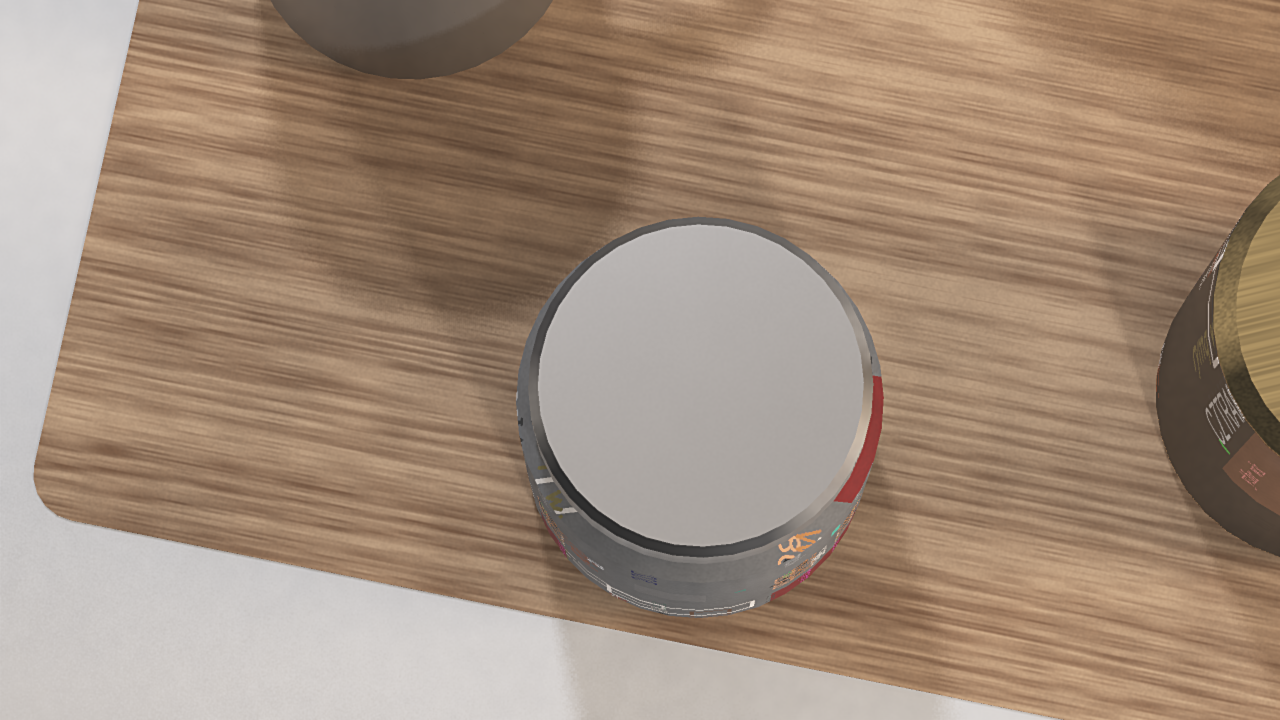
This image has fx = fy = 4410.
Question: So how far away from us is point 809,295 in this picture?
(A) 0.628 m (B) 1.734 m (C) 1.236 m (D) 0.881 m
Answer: (D)

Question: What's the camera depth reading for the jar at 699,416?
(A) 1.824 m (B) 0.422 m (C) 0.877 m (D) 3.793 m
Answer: (C)

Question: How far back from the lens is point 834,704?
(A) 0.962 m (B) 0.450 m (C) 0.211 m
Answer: (A)

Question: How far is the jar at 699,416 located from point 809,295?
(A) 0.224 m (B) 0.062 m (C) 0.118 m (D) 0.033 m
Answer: (D)

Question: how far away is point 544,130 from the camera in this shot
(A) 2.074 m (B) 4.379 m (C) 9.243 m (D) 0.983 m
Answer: (D)

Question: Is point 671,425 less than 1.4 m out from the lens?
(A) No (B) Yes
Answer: (B)

